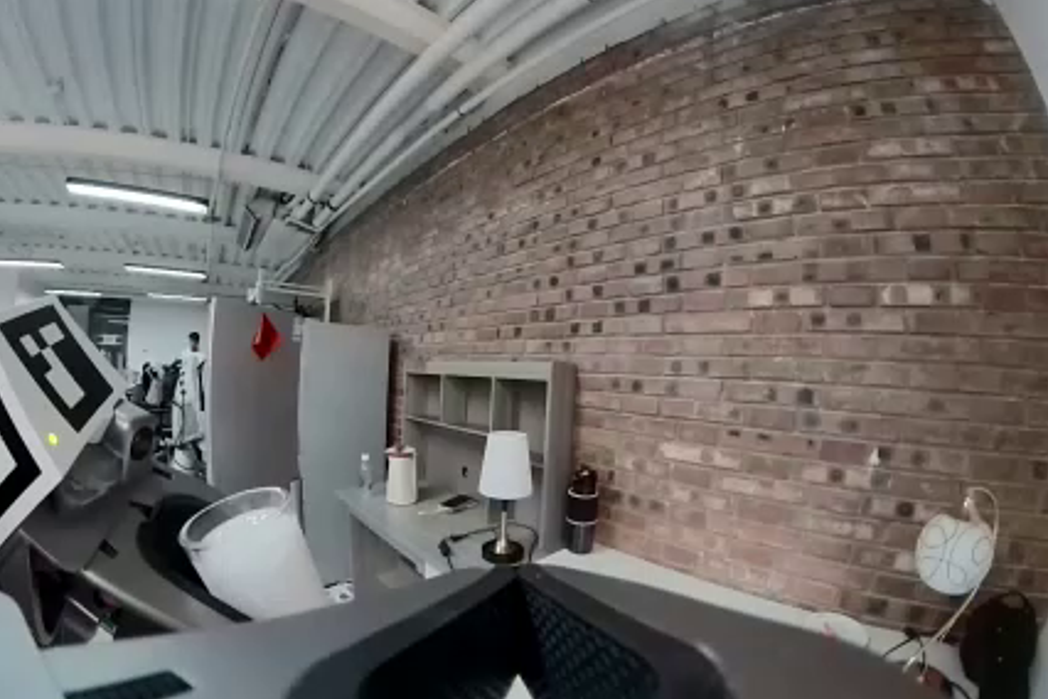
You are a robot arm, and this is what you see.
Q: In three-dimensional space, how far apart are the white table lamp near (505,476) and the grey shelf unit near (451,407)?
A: about 0.574 m
